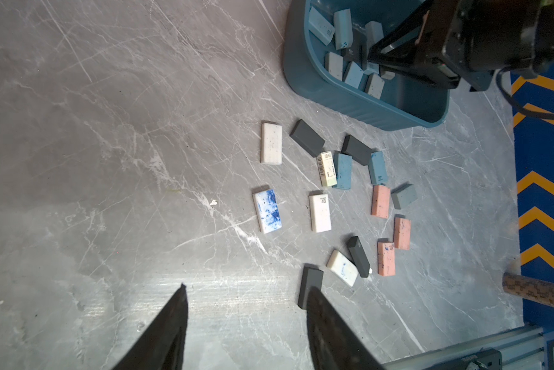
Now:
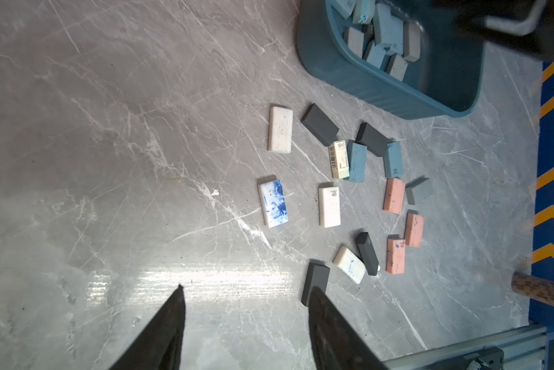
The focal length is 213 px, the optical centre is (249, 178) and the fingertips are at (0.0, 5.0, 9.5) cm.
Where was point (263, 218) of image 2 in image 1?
[258, 225]
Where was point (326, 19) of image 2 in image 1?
[305, 47]
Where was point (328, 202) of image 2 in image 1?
[319, 209]
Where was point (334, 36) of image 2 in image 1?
[313, 61]
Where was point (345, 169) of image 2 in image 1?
[333, 177]
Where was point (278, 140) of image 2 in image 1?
[270, 153]
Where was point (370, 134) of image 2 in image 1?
[354, 145]
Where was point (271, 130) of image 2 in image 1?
[263, 144]
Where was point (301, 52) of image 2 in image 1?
[287, 74]
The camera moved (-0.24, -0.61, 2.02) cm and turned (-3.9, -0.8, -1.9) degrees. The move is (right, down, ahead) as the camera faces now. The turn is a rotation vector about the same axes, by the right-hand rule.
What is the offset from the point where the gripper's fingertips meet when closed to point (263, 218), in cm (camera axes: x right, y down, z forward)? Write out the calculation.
Same point in image 1: (258, 225)
Lens distortion: small
Corrected for the turn = (258, 225) rotated by (3.9, 0.8, 1.9) degrees = (260, 210)
Disparity in y = 210 - 218 = -8 px, too small to triangulate
Depth by eye ≈ 23.2 cm
Right of the camera ≈ 1.5 cm
Down from the camera ≈ 4.0 cm
Offset = (right, down, depth) - fingertips = (1.5, 4.0, 23.2) - (0.0, 5.0, 9.5) = (1.5, -1.0, 13.7) cm
Would closing now pinch that exact spot? no
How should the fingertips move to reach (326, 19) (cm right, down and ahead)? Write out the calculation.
Same point in image 1: (305, 47)
Lens distortion: small
Corrected for the turn = (305, 47) rotated by (3.9, 0.8, 1.9) degrees = (316, 28)
Disparity in x = 316 - 326 = -10 px
Pixels from centre = 316 - 249 = 67 px
Depth = (focal length × move right - pixels from centre × move ahead) / disparity = (213 × (-0.24) - 67 × 2.02) / (-10) = (-51.12 - 135.34) / (-10) = -186.46 / (-10) = 18.6 cm
Right of the camera ≈ 6.8 cm
Down from the camera ≈ -13.0 cm
Offset = (right, down, depth) - fingertips = (6.8, -13.0, 18.6) - (0.0, 5.0, 9.5) = (6.8, -18.0, 9.1) cm
Would closing now pinch that exact spot? no
